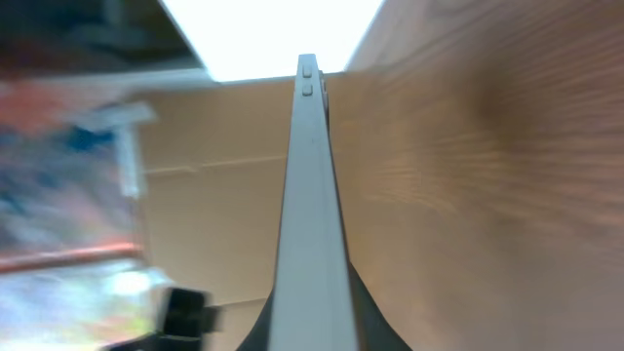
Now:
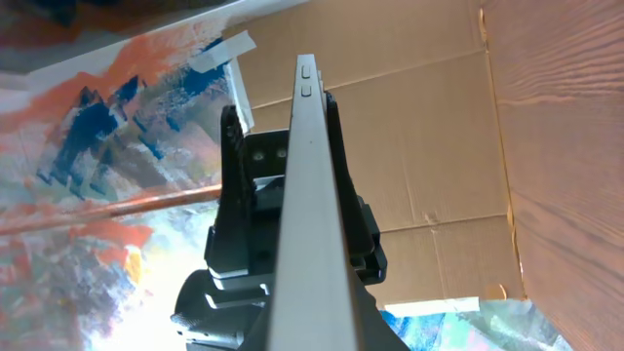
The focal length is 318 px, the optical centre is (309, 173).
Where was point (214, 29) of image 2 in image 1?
[110, 93]
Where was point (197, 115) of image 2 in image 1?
[76, 174]
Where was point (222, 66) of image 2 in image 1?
[114, 129]
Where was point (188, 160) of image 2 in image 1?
[57, 220]
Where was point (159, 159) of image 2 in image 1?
[18, 216]
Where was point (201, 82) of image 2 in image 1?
[86, 141]
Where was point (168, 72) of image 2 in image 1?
[49, 125]
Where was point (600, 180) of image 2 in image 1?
[405, 261]
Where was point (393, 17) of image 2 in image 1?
[279, 112]
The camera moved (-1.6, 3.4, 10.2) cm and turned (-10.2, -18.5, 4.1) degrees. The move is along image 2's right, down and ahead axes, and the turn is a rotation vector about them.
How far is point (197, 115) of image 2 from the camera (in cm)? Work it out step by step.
Match in image 1: (76, 174)
Lens distortion: small
Corrected for the turn = (76, 174) rotated by (10.2, 18.5, -4.1) degrees = (205, 132)
Disparity in y = 132 - 115 = 17 px
Pixels from centre = 132 - 173 = -41 px
Depth = (focal length · move down - pixels from centre · move ahead) / disparity = (318 · 3.4 - (-41) · 10.2) / 17 = (1081.2 - (-418.2)) / 17 = 1499.4 / 17 = 88.2 cm
